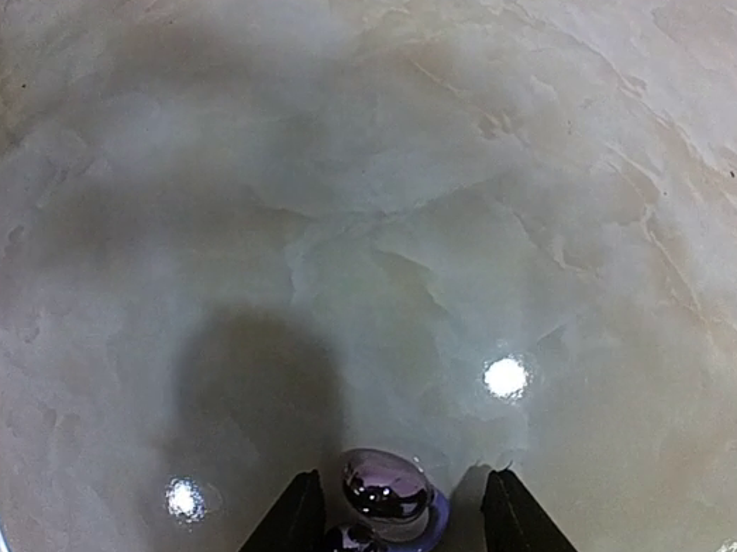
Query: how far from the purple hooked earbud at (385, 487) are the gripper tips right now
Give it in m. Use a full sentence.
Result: From the fingertips, the distance to the purple hooked earbud at (385, 487) comes to 0.011 m.
